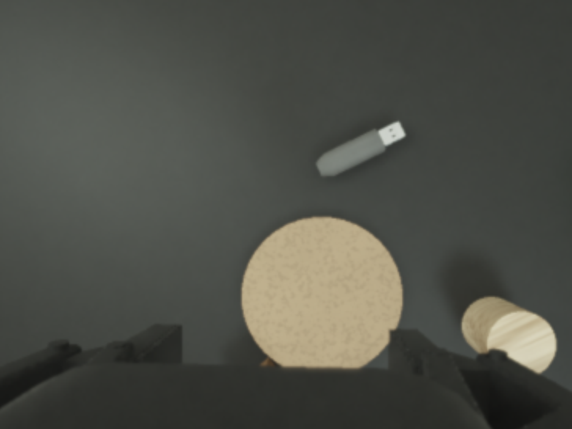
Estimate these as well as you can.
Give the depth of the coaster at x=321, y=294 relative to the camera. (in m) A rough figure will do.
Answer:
Approx. 0.21 m.
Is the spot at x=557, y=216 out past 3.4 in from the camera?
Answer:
Yes.
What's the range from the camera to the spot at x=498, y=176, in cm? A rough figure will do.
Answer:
Approx. 20 cm.
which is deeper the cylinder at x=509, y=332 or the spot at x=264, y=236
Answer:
The spot at x=264, y=236.
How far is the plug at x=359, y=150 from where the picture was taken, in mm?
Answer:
Approx. 199 mm.
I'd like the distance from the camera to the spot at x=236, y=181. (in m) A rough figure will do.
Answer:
Approx. 0.22 m.
